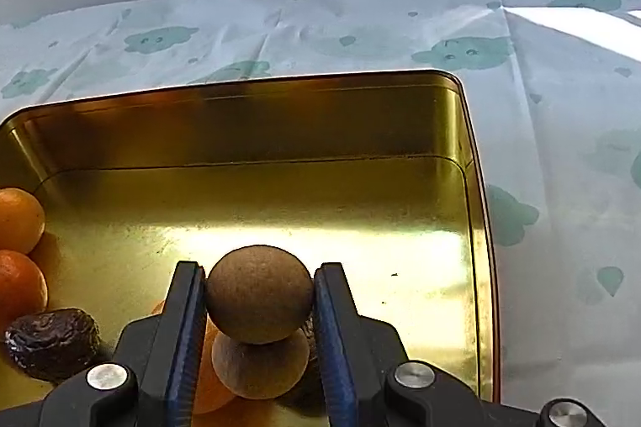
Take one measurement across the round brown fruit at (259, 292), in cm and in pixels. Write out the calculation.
Actual size ≈ 2.3 cm
Opposite edges: (259, 245), (259, 344)
Size in pixels = 344 − 245 = 99 px
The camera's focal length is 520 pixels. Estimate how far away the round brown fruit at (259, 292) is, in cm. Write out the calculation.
Distance from the camera = focal length × actual size / size in pixels = 520 × 2.3 / 99 = 12.1 cm
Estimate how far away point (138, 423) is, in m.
0.072
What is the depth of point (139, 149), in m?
0.271
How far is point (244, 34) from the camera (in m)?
0.384
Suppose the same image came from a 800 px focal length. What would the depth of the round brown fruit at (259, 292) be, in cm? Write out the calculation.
Distance from the camera = focal length × actual size / size in pixels = 800 × 2.3 / 99 = 18.6 cm
